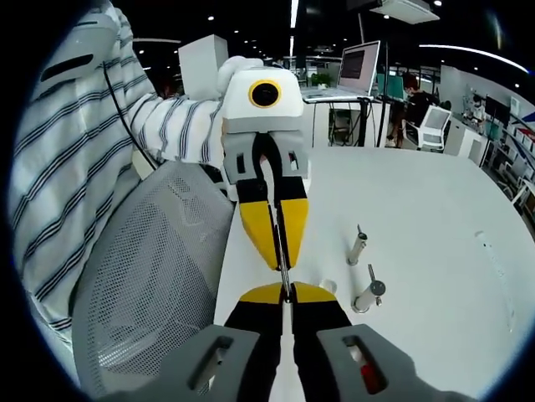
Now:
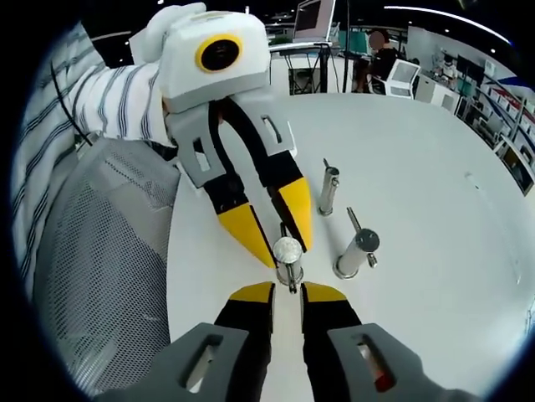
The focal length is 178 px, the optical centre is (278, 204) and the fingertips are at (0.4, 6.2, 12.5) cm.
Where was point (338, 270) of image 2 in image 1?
[355, 307]
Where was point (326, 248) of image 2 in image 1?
[348, 289]
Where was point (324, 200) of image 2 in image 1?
[353, 254]
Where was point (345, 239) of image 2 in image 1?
[363, 286]
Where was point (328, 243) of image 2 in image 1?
[350, 286]
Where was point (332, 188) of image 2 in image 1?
[360, 248]
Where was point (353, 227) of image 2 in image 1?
[370, 278]
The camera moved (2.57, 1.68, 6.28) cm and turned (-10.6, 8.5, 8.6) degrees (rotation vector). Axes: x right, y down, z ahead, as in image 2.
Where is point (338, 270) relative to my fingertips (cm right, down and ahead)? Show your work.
In image 1: (355, 307)
Lens distortion: too large to triangulate
Depth by eye ≈ 15.5 cm
Right of the camera ≈ 5.8 cm
Down from the camera ≈ 6.3 cm
From the fingertips = (right, down, depth) - fingertips = (5.8, 6.3, 15.5) - (0.4, 6.2, 12.5) = (5.4, 0.1, 3.0) cm
Would closing now pinch that exact spot? no
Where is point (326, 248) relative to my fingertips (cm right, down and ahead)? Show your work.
In image 1: (348, 289)
Lens distortion: too large to triangulate
Depth by eye ≈ 17.7 cm
Right of the camera ≈ 5.0 cm
Down from the camera ≈ 4.5 cm
From the fingertips = (right, down, depth) - fingertips = (5.0, 4.5, 17.7) - (0.4, 6.2, 12.5) = (4.6, -1.7, 5.2) cm
Would closing now pinch that exact spot? no
